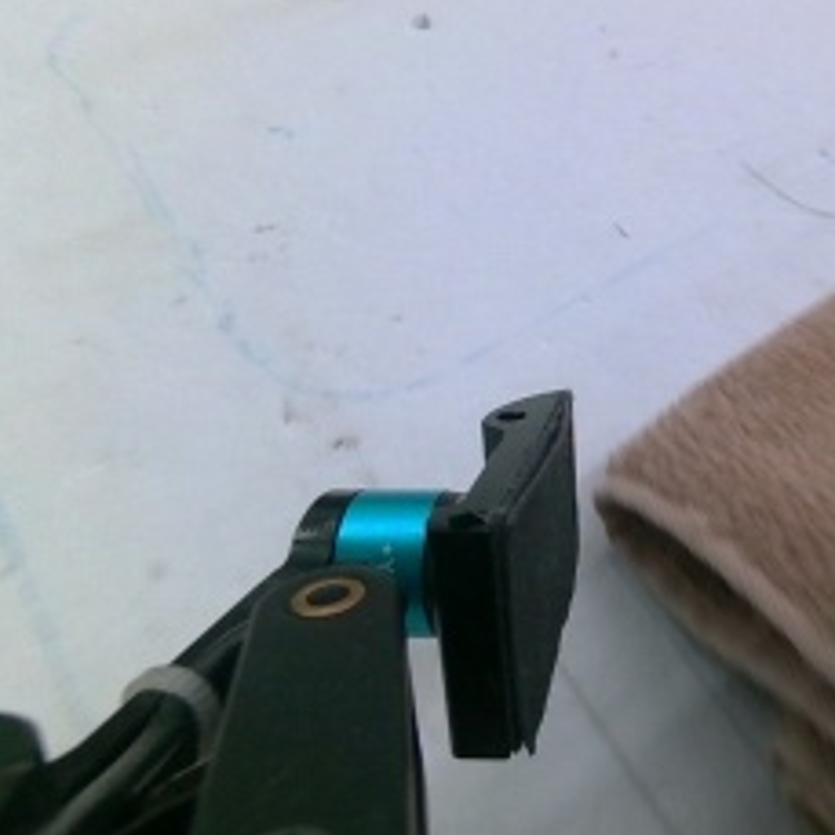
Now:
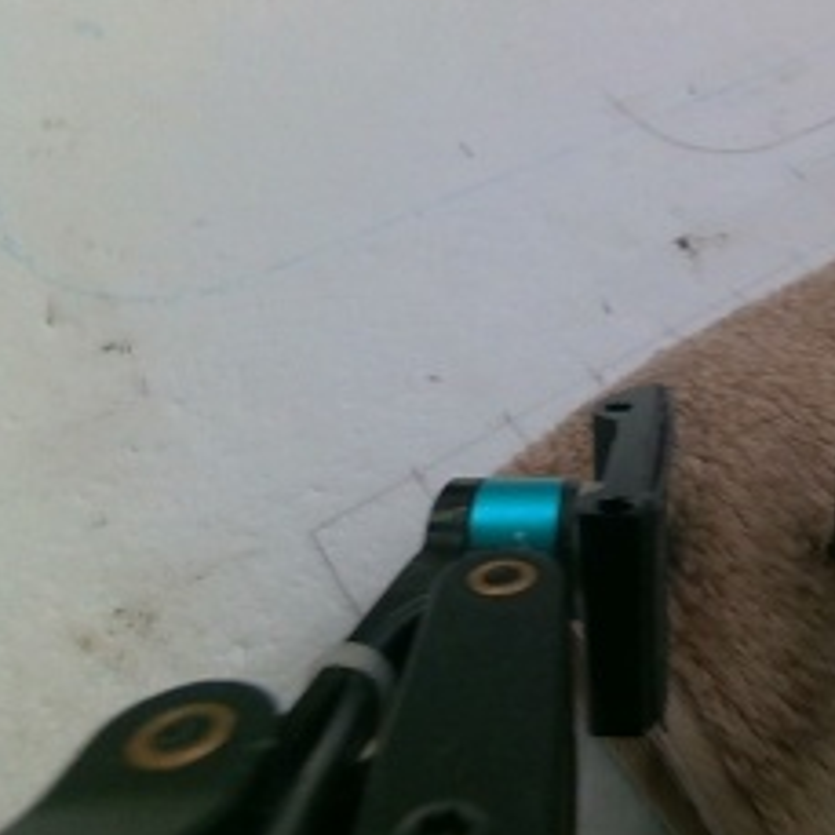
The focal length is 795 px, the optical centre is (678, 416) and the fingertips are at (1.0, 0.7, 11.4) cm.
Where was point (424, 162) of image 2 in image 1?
[585, 246]
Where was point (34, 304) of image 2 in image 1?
[273, 405]
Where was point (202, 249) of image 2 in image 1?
[403, 344]
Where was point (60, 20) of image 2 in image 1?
[257, 126]
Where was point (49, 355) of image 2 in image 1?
[291, 453]
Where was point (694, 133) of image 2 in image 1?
[829, 199]
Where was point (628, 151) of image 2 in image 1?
[770, 222]
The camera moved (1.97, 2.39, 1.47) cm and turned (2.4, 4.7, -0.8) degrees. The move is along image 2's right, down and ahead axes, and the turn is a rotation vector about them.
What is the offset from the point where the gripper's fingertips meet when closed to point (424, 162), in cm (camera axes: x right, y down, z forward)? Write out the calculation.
Same point in image 1: (585, 246)
Lens distortion: small
Corrected for the turn = (585, 246) rotated by (-2.4, -4.7, 0.8) degrees = (521, 277)
Shift in y = 277 - 162 = 115 px
Pixels from centre = 277 - 416 = -139 px
Depth = (focal length * move down - pixels from centre * move ahead) / shift = (795 * 2.39 - (-139) * 1.47) / 115 = (1900.05 - (-204.33)) / 115 = 2104.38 / 115 = 18.3 cm
Right of the camera = (x - centre x) * depth / focal length = (424 - 678) * 18.3 / 795 = -5.8 cm
Down from the camera = (y - centre y) * depth / focal length = (162 - 416) * 18.3 / 795 = -5.8 cm
From the fingertips = (right, down, depth) - fingertips = (-5.8, -5.8, 18.3) - (1.0, 0.7, 11.4) = (-6.8, -6.5, 6.9) cm
If I closed now, would that point be between the fingertips? no
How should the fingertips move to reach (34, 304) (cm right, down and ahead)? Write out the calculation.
Same point in image 1: (273, 405)
Lens distortion: small
Corrected for the turn = (273, 405) rotated by (-2.4, -4.7, 0.8) degrees = (187, 432)
Shift in x = 187 - 34 = 153 px
Pixels from centre = 187 - 678 = -491 px
Depth = (focal length * move right - pixels from centre * move ahead) / shift = (795 * 1.97 - (-491) * 1.47) / 153 = (1566.15 - (-721.77)) / 153 = 2287.92 / 153 = 15.0 cm
Right of the camera = (x - centre x) * depth / focal length = (34 - 678) * 15.0 / 795 = -12.2 cm
Down from the camera = (y - centre y) * depth / focal length = (304 - 416) * 15.0 / 795 = -2.1 cm
From the fingertips = (right, down, depth) - fingertips = (-12.2, -2.1, 15.0) - (1.0, 0.7, 11.4) = (-13.2, -2.8, 3.6) cm
If I closed now, would that point be between the fingertips? no
